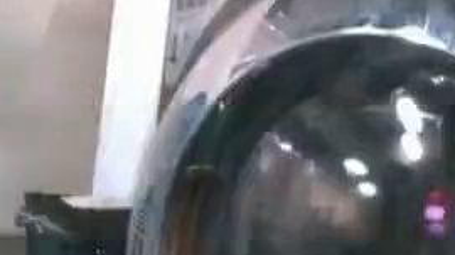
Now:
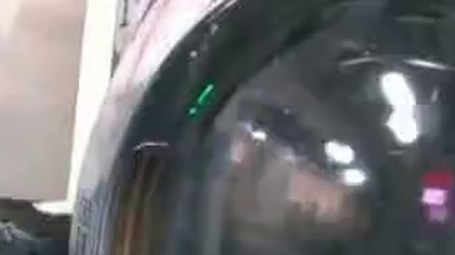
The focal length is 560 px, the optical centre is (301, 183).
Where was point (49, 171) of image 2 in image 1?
[75, 165]
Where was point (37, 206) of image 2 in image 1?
[66, 200]
